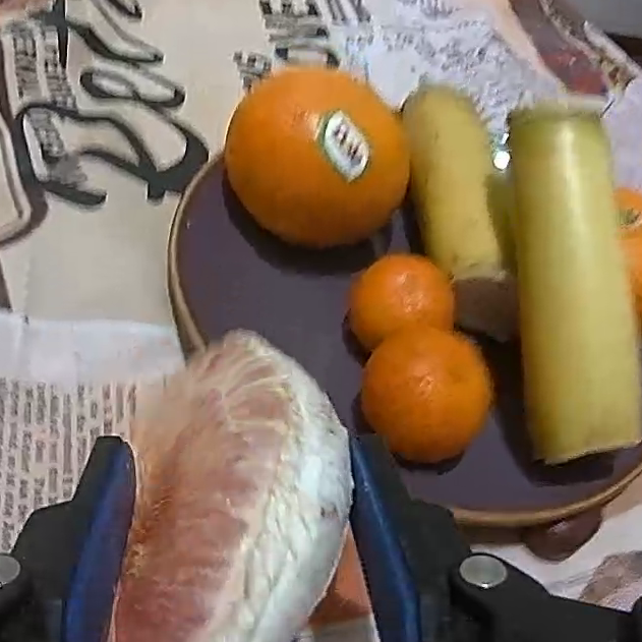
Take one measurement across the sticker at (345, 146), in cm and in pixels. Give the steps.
Actual size ≈ 2.1 cm
Edges: (324, 117), (363, 172)
Size in pixels = √((363 - 324)² + (172 - 117)²) = 67 px
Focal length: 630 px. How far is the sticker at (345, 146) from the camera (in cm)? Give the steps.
Depth = focal length × actual size / size in pixels = 630 × 2.1 / 67 = 19.7 cm
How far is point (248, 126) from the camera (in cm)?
20.2
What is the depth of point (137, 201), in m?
0.232
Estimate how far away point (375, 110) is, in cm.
20.4
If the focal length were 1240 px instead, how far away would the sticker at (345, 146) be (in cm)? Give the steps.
Depth = focal length × actual size / size in pixels = 1240 × 2.1 / 67 = 38.9 cm
